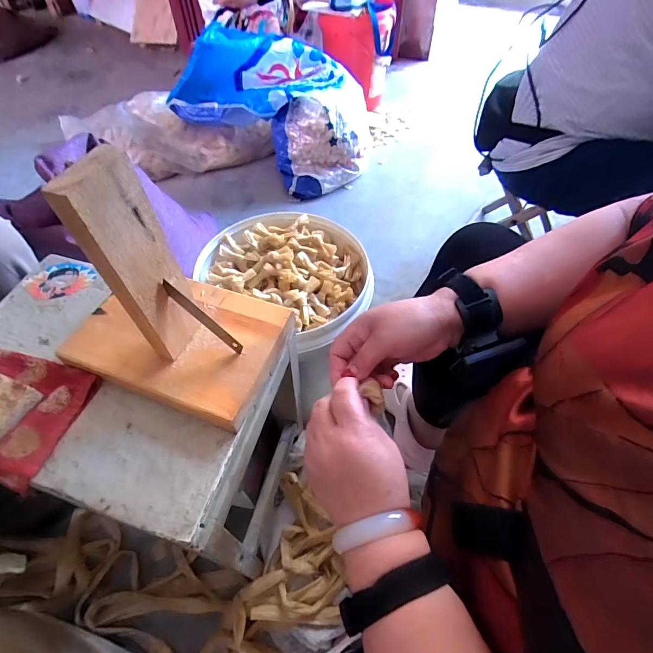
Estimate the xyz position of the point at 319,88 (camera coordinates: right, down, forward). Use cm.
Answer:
(-2.4, -76.4, 122.9)

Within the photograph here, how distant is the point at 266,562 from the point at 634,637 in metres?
0.605

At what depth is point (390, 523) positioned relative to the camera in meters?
0.278

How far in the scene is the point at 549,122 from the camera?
0.737 meters

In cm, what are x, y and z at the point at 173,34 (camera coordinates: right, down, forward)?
(-82.1, -156.1, 205.0)

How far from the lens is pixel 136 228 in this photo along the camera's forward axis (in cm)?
29.0

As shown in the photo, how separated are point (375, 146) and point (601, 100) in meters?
0.949

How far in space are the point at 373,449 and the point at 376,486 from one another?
0.026 metres

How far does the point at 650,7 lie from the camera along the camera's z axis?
1.984 feet

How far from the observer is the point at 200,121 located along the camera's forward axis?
53.43 inches

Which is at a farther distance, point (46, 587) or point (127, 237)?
point (46, 587)

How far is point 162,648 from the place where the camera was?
0.614 metres

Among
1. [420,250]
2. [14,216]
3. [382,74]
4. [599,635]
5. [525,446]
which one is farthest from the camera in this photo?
[382,74]

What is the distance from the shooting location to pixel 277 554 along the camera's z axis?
2.136ft

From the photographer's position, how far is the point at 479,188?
1365 millimetres

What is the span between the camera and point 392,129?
1.639 meters

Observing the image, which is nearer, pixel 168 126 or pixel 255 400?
pixel 255 400

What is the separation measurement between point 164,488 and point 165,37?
2565 millimetres

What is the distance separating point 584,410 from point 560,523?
2.44 inches

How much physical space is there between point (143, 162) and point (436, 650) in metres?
1.500

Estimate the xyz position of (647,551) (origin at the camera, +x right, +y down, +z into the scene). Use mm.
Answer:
(137, 96, 163)

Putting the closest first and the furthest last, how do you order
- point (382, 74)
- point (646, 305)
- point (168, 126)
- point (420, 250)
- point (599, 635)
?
1. point (599, 635)
2. point (646, 305)
3. point (420, 250)
4. point (168, 126)
5. point (382, 74)
